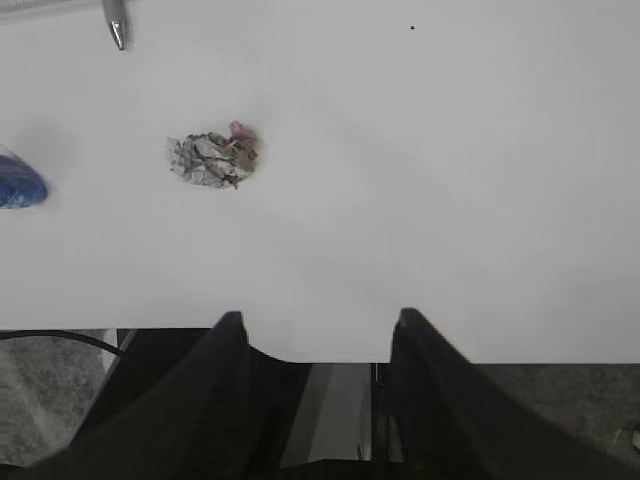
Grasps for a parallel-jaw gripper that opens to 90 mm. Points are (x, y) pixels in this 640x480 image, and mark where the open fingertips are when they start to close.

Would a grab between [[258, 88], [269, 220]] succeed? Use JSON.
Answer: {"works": false, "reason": "slips"}

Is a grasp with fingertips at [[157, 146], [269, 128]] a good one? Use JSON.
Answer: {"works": true}

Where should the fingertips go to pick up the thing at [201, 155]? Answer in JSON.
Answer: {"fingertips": [[214, 114], [218, 204]]}

